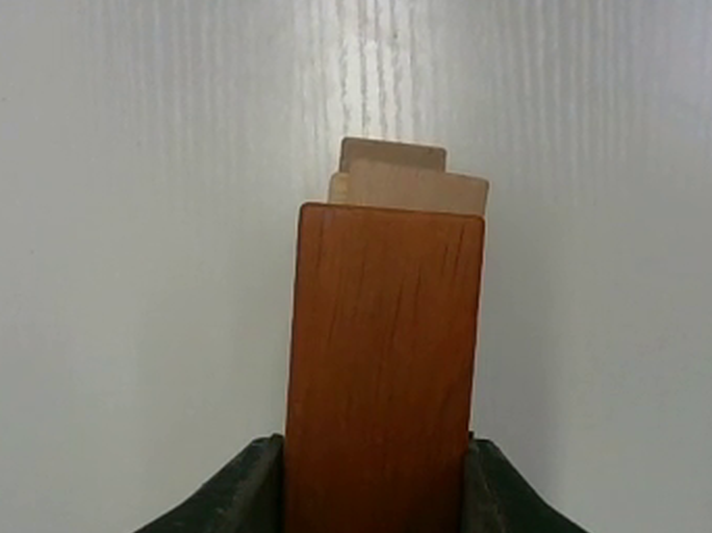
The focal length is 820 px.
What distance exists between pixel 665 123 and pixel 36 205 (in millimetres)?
202

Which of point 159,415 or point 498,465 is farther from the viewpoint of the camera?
point 159,415

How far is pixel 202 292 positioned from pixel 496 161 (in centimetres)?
10.3

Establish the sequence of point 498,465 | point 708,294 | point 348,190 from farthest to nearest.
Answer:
point 708,294, point 348,190, point 498,465

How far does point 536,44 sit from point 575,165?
0.04 metres

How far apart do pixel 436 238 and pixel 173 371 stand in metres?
0.16

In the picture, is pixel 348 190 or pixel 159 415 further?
pixel 159 415

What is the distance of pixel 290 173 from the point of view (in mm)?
265

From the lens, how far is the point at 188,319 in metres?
0.27

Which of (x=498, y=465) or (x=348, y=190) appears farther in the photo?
(x=348, y=190)

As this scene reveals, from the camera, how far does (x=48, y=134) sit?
0.27 meters

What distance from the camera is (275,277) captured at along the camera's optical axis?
0.27 meters

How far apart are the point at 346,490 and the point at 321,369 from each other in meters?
0.02

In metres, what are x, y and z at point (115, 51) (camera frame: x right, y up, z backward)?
(-0.074, 0.066, -0.266)

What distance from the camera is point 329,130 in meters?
0.26

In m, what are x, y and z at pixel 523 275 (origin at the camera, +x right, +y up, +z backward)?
(0.054, -0.003, -0.263)

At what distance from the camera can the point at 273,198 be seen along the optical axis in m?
0.27

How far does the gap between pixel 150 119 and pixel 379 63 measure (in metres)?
0.07

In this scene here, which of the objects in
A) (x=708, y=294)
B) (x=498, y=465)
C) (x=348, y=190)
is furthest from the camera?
(x=708, y=294)

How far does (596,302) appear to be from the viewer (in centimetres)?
26.2

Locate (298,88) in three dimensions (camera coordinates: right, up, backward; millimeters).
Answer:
(-17, 55, -264)

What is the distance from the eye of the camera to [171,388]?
0.893ft

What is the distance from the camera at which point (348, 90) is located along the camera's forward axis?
26.3 centimetres
